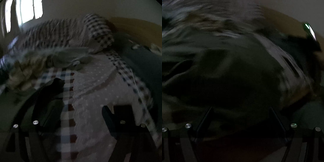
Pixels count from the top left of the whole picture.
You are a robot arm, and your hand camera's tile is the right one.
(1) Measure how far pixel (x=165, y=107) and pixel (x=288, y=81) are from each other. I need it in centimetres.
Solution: I'd say 44.4 cm.
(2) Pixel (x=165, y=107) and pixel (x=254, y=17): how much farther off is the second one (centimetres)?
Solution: 61.9 cm.
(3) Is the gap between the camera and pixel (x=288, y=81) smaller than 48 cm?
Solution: yes
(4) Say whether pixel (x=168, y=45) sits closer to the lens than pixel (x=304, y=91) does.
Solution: yes
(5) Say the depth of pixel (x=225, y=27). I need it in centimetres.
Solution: I'd say 54.3 cm.
